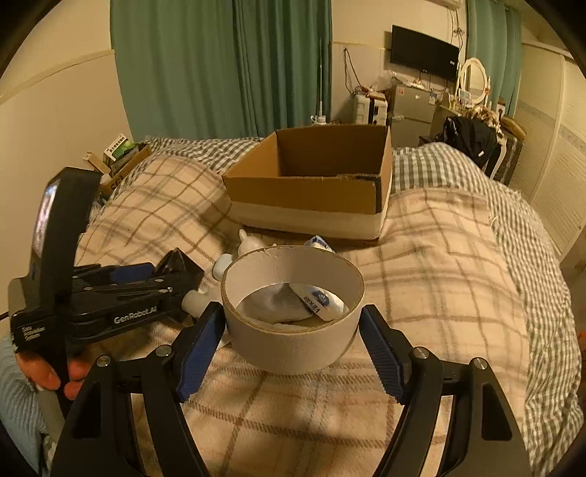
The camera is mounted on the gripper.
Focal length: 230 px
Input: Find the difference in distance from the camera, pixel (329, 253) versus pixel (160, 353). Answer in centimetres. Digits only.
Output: 7.5
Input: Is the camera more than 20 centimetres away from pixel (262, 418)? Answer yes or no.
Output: no
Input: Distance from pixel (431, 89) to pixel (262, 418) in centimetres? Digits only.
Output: 263.7
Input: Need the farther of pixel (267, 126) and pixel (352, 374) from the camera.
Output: pixel (267, 126)
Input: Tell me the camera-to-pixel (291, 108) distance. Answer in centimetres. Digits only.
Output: 205.0
